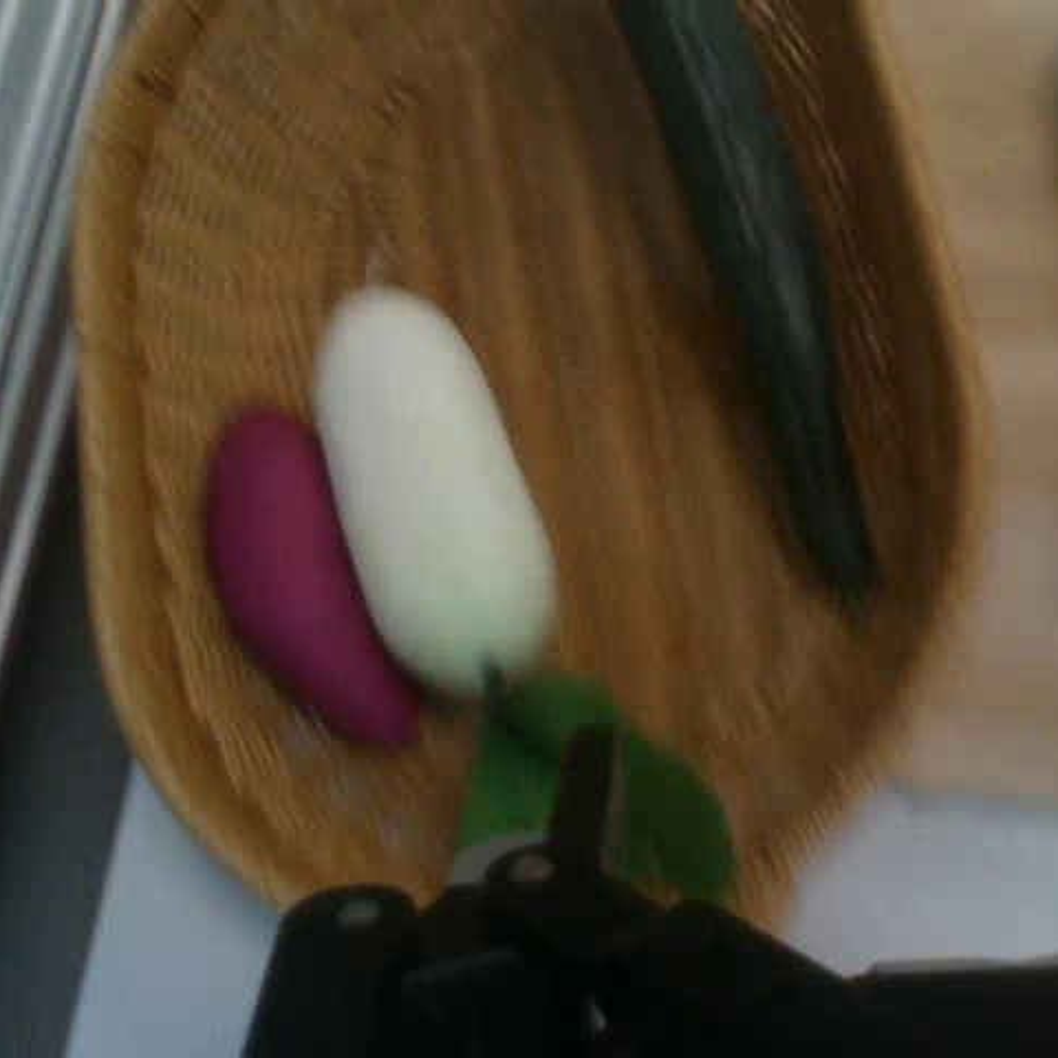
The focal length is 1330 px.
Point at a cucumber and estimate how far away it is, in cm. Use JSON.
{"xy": [693, 49], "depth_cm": 39.6}
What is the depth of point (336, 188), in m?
0.500
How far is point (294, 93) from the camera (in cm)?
48.9
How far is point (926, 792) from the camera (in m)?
0.410
